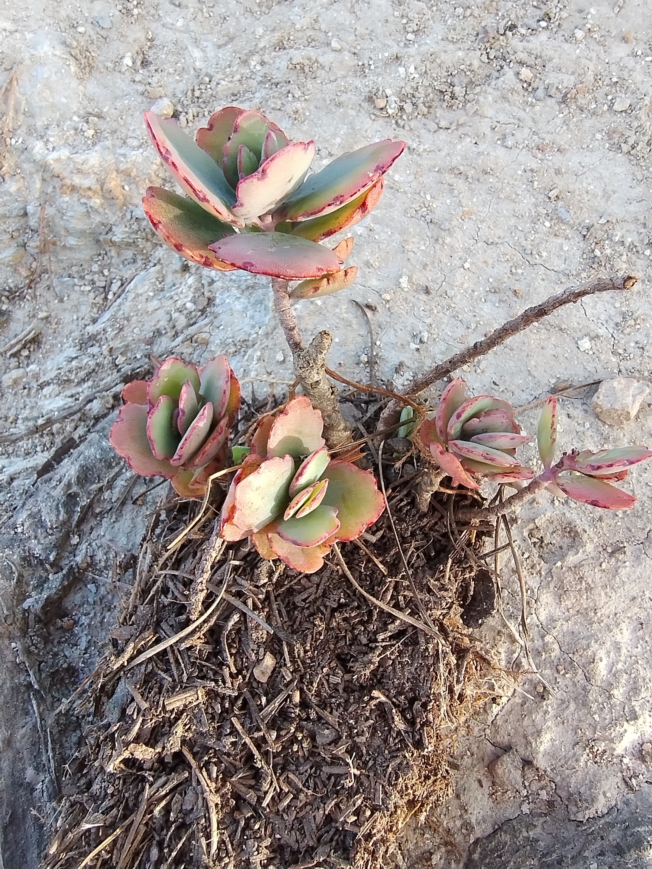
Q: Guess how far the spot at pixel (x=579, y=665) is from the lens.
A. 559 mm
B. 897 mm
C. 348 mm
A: C. 348 mm
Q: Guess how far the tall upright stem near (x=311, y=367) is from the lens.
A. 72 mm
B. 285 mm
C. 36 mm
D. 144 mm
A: B. 285 mm
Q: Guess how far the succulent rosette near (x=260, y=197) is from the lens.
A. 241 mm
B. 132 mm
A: A. 241 mm
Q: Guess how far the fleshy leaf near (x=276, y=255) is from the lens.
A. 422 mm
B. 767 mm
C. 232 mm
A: C. 232 mm
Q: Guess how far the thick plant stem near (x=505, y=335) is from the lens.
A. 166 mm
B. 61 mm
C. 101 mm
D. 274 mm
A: D. 274 mm
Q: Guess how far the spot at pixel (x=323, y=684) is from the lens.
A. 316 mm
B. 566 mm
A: A. 316 mm
